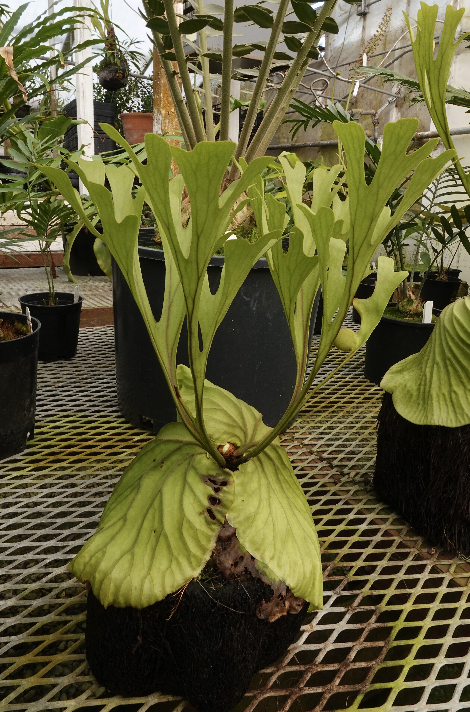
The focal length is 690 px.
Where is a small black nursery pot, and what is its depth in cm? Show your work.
Location: (393, 344)
Edges: (364, 369), (435, 310)
Size in the image = √((435 − 364)² + (369 − 310)²) = 92 px
Physical size ≈ 24.0 cm
Distance from the camera = focal length × physical size / size in the image = 690 × 24.0 / 92 = 180.0 cm
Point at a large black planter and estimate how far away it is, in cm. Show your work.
Location: (231, 354)
Edges: (115, 344), (292, 348)
Size in the image = √((292 − 115)² + (348 − 344)²) = 177 px
Physical size ≈ 36.2 cm
Distance from the camera = focal length × physical size / size in the image = 690 × 36.2 / 177 = 141.1 cm
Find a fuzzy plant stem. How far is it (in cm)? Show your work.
Location: (176, 97)
Edges: (154, 32), (193, 147)
Size in the image = √((193 − 154)² + (147 − 32)²) = 121 px
Physical size ≈ 24.4 cm
Distance from the camera = focal length × physical size / size in the image = 690 × 24.4 / 121 = 139.1 cm
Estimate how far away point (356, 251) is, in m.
0.809
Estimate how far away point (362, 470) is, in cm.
142.5
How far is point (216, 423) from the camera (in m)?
0.932
